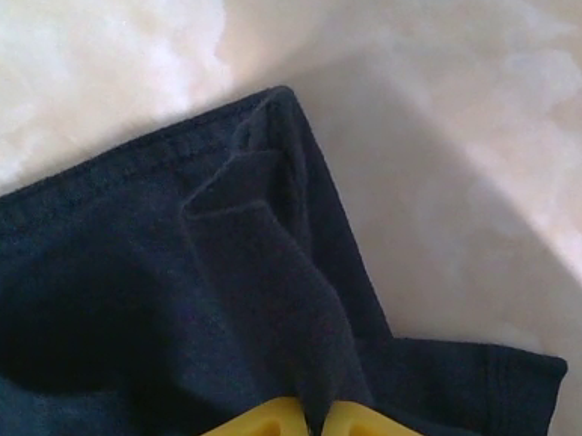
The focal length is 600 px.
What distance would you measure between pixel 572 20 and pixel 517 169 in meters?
0.039

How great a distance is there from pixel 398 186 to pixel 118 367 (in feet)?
0.288

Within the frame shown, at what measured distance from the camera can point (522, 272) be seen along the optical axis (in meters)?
0.156

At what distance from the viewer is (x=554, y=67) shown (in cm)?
14.7

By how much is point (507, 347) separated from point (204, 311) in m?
0.081

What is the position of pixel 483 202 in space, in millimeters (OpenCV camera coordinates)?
(50, -4, 153)

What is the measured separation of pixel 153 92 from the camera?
0.490ft

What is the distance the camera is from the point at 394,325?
6.28 inches

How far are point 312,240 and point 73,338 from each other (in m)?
0.068

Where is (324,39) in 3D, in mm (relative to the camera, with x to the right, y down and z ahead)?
(9, -44, 147)

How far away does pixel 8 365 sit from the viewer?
0.518 ft

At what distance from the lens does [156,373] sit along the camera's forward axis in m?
0.158

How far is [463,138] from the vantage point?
5.92 inches

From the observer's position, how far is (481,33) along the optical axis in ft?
0.478

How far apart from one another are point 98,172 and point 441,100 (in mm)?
88

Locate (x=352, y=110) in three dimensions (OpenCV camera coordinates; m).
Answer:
(0.016, -0.027, 0.150)

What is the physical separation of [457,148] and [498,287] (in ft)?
0.128

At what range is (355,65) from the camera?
0.148 metres
